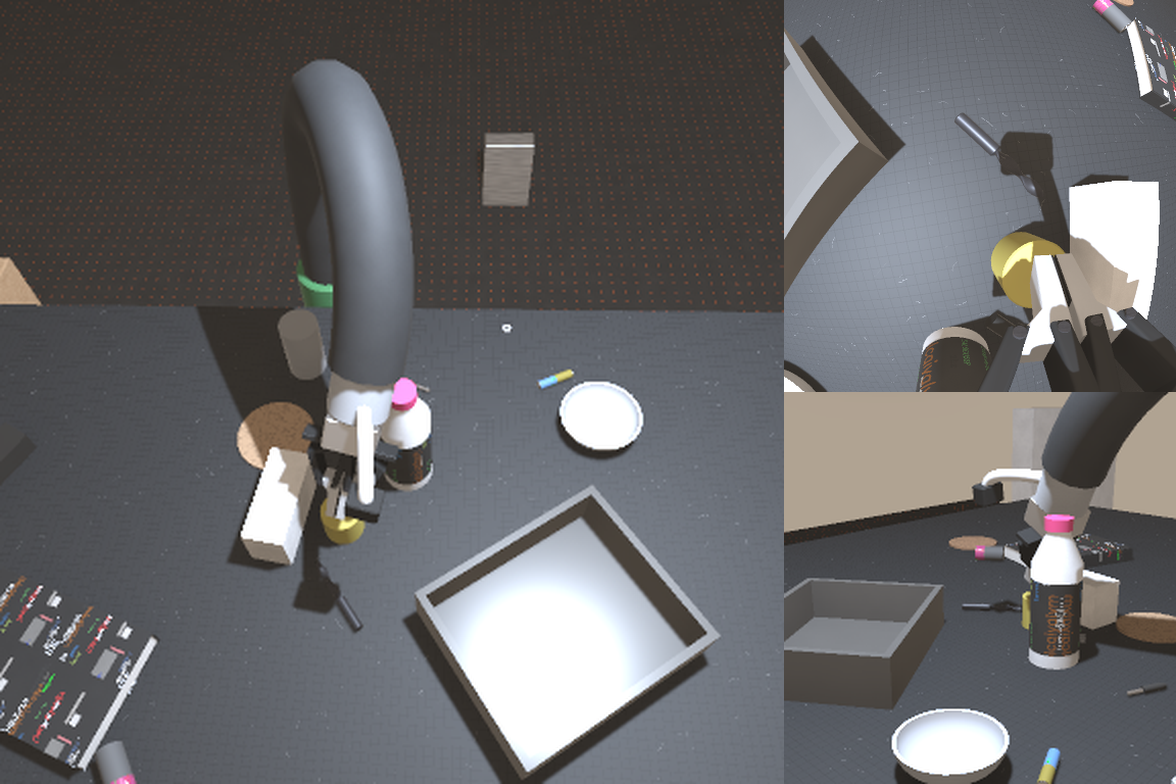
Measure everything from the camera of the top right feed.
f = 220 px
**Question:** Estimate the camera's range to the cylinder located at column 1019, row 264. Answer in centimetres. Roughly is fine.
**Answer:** about 12 centimetres

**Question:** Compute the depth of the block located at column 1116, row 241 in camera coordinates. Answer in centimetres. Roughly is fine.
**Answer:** about 11 centimetres

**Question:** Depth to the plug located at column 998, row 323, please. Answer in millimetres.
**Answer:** about 144 millimetres

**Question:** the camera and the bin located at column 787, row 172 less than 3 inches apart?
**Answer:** nope

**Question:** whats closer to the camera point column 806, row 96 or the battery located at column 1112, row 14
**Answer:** point column 806, row 96

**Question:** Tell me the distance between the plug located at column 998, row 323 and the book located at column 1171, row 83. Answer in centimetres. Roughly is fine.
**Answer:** about 32 centimetres

